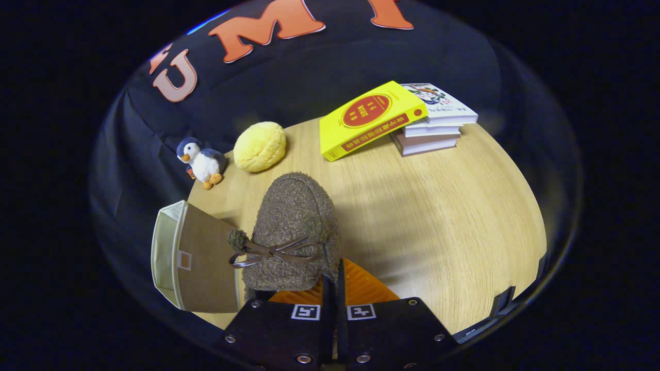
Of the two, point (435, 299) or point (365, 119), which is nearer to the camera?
point (435, 299)

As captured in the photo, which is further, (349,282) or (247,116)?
(247,116)

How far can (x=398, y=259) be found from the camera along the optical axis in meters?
0.245

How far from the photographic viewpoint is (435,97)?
320mm

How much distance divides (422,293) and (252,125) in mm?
619

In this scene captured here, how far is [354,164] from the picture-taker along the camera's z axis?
1.281ft

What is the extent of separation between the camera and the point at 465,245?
0.215 metres

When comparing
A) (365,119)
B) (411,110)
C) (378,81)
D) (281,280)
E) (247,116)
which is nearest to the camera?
(281,280)

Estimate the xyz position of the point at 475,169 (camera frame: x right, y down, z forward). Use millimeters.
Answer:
(324, -61, 288)

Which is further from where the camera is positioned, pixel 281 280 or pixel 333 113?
pixel 333 113

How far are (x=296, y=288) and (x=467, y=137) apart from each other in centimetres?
53.4

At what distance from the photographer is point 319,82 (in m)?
0.451

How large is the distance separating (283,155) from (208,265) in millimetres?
381

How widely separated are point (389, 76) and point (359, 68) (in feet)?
0.338

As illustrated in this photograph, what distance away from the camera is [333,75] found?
1.402 feet

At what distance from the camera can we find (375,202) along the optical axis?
320mm

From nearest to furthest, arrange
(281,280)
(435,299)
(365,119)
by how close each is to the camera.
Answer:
(281,280) < (435,299) < (365,119)

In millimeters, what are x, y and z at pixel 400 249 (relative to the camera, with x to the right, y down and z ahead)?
(109, 109, 254)

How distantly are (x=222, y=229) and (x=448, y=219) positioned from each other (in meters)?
0.466

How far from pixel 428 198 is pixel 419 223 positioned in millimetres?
62

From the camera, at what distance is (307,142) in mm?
489

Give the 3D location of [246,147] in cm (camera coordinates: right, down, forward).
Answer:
(-23.5, -13.6, 38.7)

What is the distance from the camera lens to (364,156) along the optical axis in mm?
397
